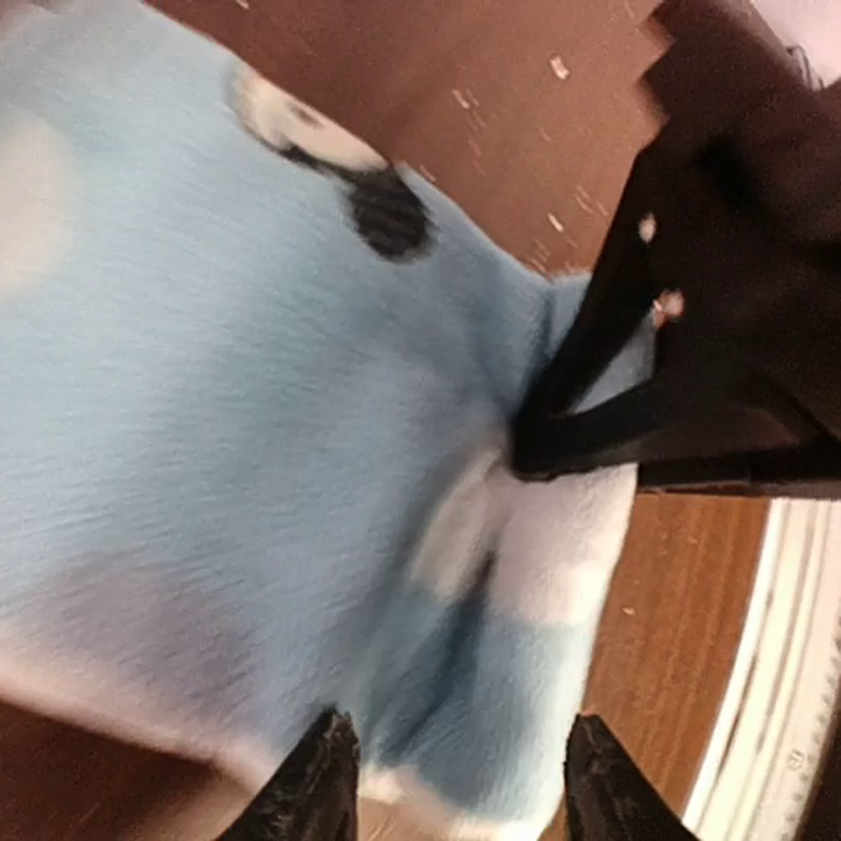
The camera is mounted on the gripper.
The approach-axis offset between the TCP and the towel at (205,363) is 4 cm.
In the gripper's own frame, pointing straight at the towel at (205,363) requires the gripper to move up.
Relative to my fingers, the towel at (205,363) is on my left.
